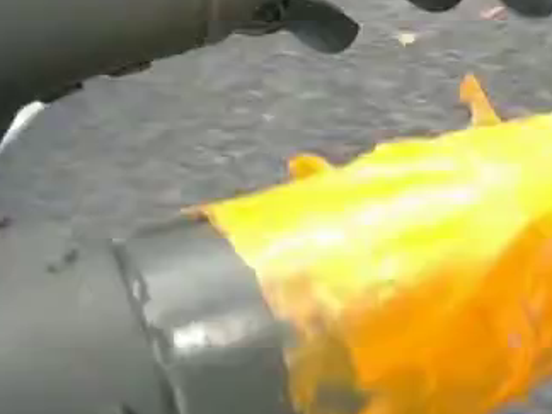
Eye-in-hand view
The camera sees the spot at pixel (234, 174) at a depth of 90.8 cm.
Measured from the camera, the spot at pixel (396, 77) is 81.6 cm away.
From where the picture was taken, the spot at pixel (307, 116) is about 87.3 cm away.
